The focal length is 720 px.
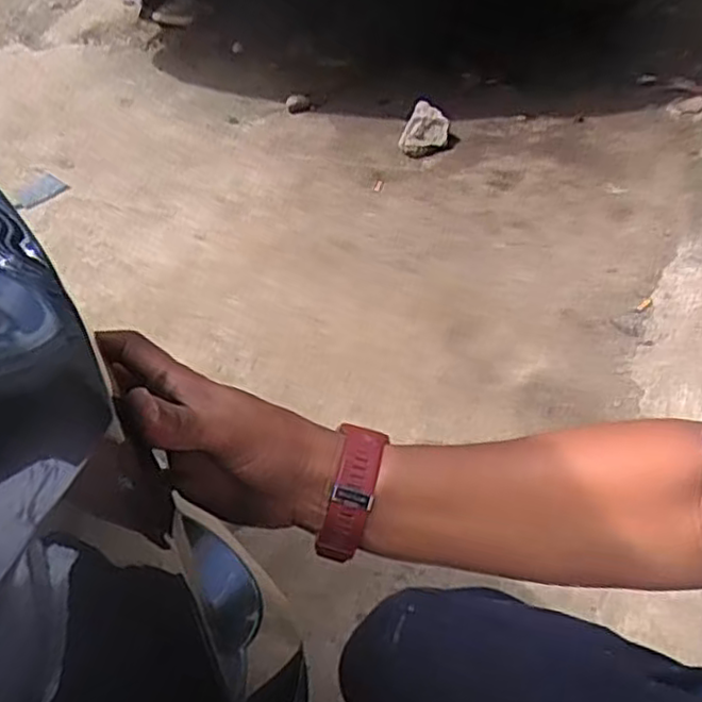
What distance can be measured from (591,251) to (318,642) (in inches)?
35.15

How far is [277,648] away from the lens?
0.611 metres

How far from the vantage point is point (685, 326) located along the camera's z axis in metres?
1.212

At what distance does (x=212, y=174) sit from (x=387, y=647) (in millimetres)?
1330

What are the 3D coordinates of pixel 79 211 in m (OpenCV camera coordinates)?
(-0.632, -0.326, 1.683)

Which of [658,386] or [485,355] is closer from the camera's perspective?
[658,386]

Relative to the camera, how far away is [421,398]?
1.216 m

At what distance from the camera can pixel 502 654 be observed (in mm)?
577

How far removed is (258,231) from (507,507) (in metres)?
1.258

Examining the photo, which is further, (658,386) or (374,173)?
(374,173)

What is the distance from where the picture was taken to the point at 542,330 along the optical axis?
127.7 cm

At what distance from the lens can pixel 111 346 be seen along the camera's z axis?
1.342 ft

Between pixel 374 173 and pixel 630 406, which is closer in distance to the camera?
pixel 630 406

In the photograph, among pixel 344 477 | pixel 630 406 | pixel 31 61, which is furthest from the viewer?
pixel 31 61

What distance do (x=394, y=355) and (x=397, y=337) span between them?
0.153 ft

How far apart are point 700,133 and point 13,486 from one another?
1651 millimetres

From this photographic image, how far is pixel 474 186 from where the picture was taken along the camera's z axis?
62.69 inches

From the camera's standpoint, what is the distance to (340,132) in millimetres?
1761

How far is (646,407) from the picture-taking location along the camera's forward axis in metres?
1.123

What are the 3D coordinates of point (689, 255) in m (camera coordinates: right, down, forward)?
(0.633, -0.178, 1.325)

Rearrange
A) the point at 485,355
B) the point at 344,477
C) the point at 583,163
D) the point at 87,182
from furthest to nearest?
the point at 87,182, the point at 583,163, the point at 485,355, the point at 344,477

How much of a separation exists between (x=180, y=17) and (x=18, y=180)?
0.888 meters

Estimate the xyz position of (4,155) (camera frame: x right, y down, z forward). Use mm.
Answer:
(-882, -498, 1847)
